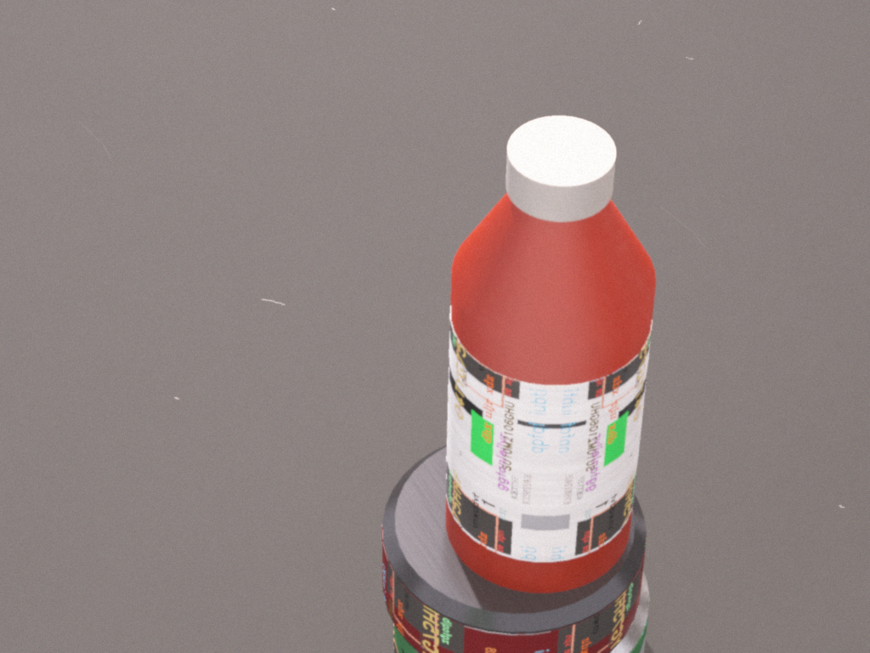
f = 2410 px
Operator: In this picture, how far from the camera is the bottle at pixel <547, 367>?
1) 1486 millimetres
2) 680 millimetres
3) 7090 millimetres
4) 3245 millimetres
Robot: 2) 680 millimetres
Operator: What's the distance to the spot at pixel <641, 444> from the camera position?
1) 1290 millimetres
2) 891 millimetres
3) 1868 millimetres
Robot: 2) 891 millimetres
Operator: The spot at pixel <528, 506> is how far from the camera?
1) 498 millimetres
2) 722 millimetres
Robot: 2) 722 millimetres
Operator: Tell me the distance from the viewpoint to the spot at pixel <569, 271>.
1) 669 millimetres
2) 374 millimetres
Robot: 1) 669 millimetres
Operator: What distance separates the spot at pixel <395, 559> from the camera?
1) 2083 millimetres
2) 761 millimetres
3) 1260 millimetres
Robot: 2) 761 millimetres
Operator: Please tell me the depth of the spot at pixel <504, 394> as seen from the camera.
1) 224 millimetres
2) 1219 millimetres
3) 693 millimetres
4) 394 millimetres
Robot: 3) 693 millimetres
